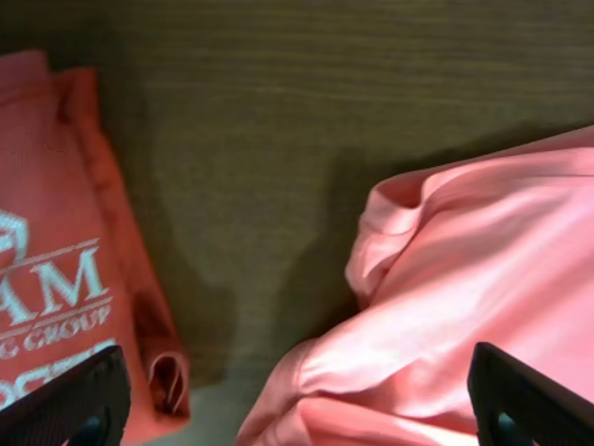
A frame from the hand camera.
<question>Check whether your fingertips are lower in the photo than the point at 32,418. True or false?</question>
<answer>False.</answer>
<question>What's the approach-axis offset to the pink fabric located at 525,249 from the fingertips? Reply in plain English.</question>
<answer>0.111 m along the approach axis.</answer>
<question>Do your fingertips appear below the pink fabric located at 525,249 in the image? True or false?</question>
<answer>True.</answer>
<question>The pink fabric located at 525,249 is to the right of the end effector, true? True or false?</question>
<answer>True.</answer>
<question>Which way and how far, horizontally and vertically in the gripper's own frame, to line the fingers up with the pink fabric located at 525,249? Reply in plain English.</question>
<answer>Move the gripper 0.117 m right and 0.031 m down.</answer>
